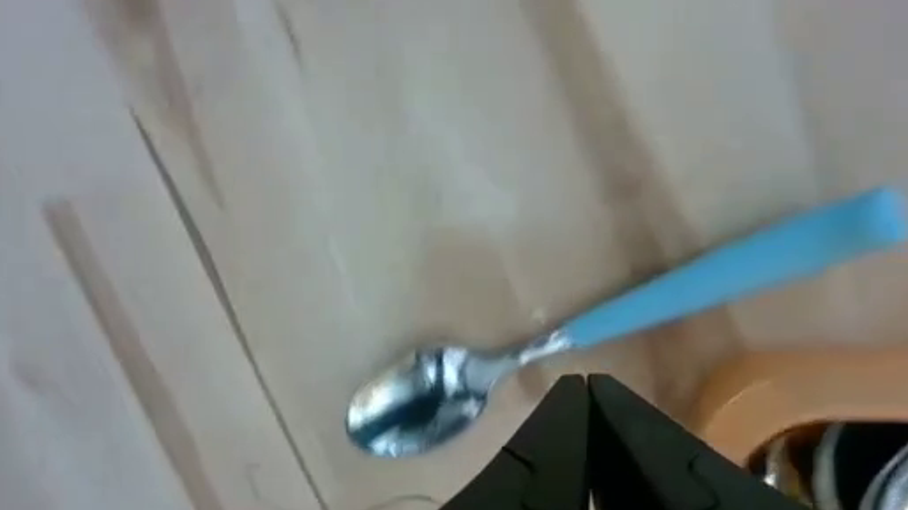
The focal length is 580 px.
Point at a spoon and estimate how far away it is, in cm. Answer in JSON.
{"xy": [509, 357], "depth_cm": 17.0}
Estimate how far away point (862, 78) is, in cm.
14.7
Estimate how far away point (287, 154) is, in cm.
16.8
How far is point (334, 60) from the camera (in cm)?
16.1
